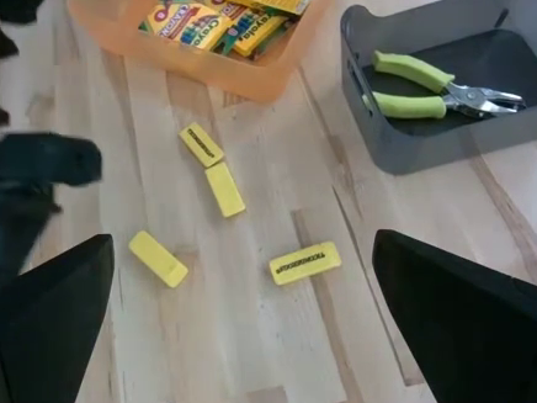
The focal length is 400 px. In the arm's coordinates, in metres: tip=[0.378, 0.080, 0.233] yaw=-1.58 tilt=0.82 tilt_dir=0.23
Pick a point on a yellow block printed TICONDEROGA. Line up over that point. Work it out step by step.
Yellow block printed TICONDEROGA: at (196, 138)
Going straight down, the gripper lands at: (302, 332)
Gap right in the image ~ -0.087 m
Gap up in the image ~ 0.181 m
Image right, in the arm's axes = (cos(yaw), sin(yaw)) = (cos(-1.58), sin(-1.58)) = (-0.009, -1.000)
Image up, in the arm's axes = (-sin(yaw), cos(yaw)) = (1.000, -0.009)
Move = gap right * image right + gap up * image up = -0.087 * (-0.009, -1.000) + 0.181 * (1.000, -0.009) = (0.182, 0.085) m
New position = tip + move = (0.378, 0.080) + (0.182, 0.085) = (0.560, 0.165) m
Distance to move = sqrt(0.182**2 + 0.085**2) = 0.201 m
Lined up to begin with (within 0.02 m)? 0.201 >= 0.02, so no
